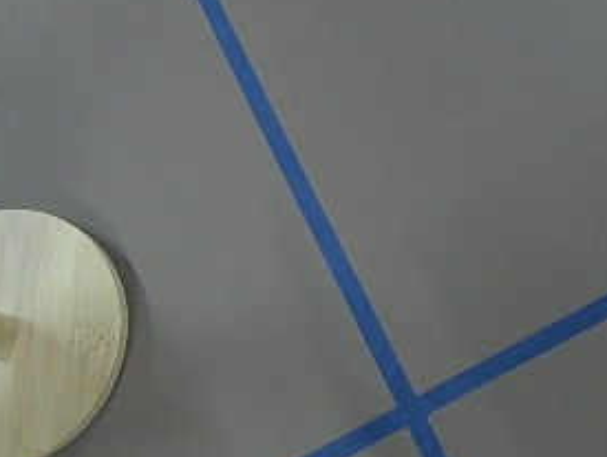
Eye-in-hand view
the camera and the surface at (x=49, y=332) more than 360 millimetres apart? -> Yes.
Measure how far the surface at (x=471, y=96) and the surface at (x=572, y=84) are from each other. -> Approximately 51 millimetres.
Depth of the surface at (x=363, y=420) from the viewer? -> Approximately 481 millimetres.
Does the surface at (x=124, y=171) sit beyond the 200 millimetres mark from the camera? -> Yes.
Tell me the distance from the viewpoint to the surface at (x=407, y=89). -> Approximately 517 millimetres.
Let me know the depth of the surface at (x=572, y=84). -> Approximately 497 millimetres.
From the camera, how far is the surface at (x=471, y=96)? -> Approximately 508 millimetres.
